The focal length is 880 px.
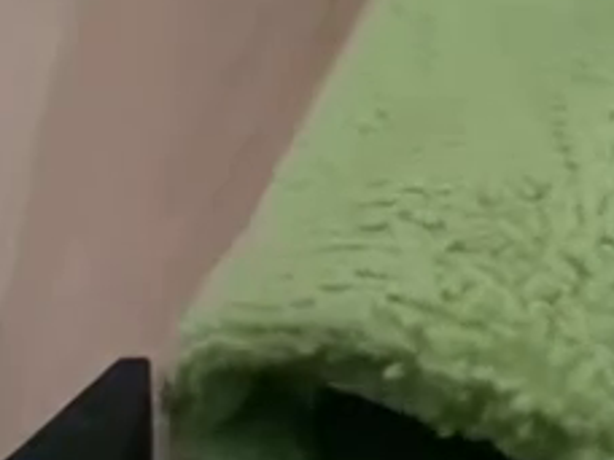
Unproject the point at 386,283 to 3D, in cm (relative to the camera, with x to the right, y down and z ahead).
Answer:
(0.7, 0.5, 8.7)

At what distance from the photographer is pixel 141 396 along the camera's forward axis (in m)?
0.092

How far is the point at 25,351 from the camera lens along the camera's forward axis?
11.9 centimetres

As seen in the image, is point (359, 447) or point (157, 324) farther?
point (157, 324)

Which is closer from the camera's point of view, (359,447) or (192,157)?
(359,447)

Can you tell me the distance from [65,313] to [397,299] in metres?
0.057

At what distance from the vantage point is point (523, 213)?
0.303 feet

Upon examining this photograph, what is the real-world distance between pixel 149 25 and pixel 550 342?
0.091 m

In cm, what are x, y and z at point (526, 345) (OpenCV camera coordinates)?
(1.9, 1.1, 8.2)

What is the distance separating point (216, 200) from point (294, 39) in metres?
0.033

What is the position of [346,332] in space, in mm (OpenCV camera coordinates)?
(3, 10, 84)

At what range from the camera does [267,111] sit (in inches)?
5.51

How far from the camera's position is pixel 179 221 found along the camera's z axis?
130 millimetres

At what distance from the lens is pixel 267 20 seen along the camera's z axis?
0.148m

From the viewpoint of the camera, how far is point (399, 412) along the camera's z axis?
87mm

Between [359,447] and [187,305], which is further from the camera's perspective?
[187,305]

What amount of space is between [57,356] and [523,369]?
67 millimetres

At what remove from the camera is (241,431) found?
0.110 meters

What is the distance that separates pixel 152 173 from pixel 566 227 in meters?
0.066

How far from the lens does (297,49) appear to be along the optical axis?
14.6 centimetres
